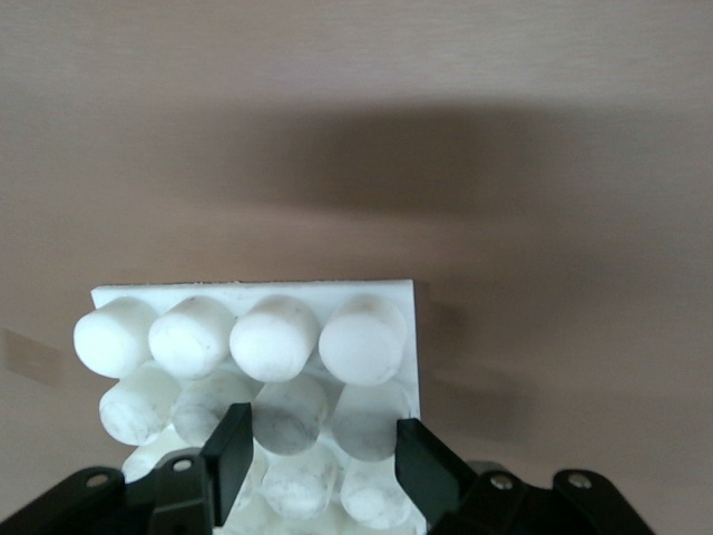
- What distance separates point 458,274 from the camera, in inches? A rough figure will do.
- 6 in
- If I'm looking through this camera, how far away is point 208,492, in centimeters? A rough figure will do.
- 11 cm
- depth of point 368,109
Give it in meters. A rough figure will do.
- 0.13 m
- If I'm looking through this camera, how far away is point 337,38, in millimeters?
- 124 mm
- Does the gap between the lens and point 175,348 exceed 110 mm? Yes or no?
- Yes
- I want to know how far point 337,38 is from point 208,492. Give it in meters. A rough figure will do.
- 0.13 m
